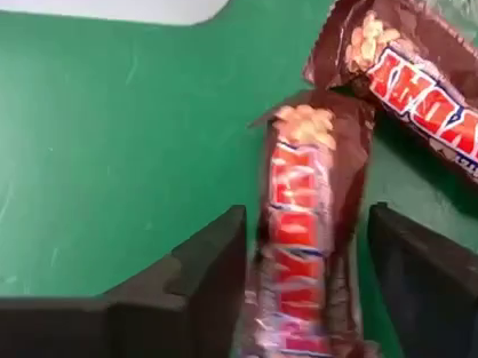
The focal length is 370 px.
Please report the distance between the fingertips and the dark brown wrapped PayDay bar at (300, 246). Approx. 16 mm
